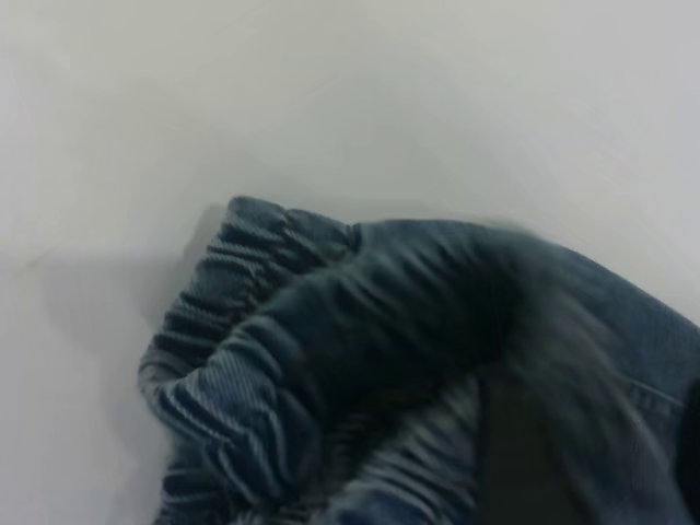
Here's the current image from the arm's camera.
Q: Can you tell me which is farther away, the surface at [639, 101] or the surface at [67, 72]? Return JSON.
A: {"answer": "surface at [639, 101]"}
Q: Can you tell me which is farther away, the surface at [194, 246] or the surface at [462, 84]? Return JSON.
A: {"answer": "surface at [462, 84]"}
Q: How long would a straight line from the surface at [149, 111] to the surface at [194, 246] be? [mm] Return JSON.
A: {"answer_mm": 47}
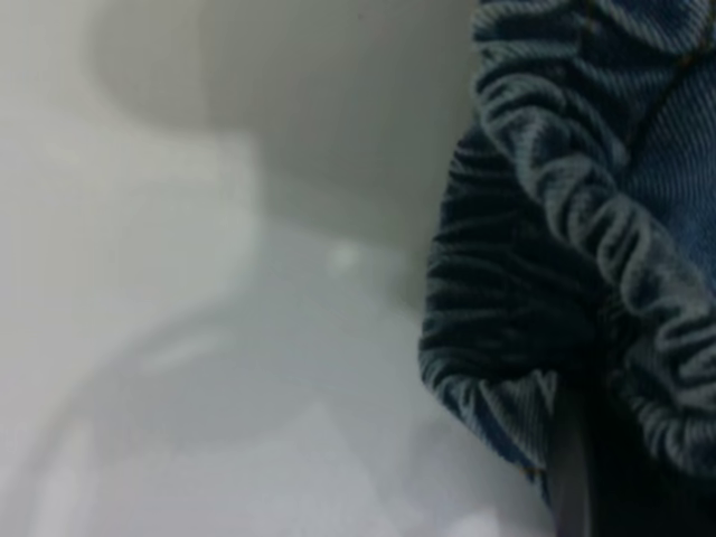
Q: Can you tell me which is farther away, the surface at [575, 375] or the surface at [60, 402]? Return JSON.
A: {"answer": "surface at [60, 402]"}
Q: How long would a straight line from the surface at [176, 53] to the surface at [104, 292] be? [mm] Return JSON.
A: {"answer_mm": 54}
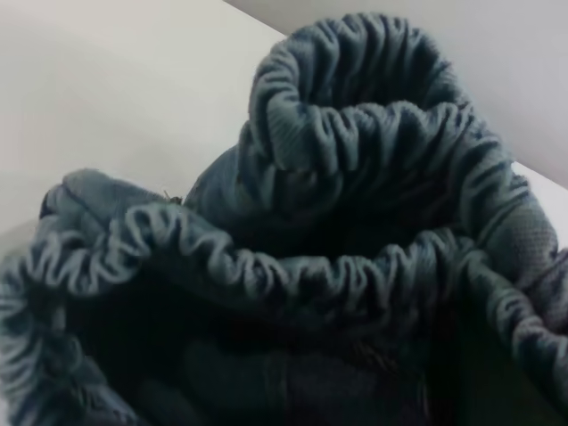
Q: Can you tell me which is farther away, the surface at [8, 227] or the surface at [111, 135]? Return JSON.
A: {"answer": "surface at [111, 135]"}
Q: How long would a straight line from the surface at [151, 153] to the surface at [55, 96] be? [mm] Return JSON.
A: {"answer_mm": 68}
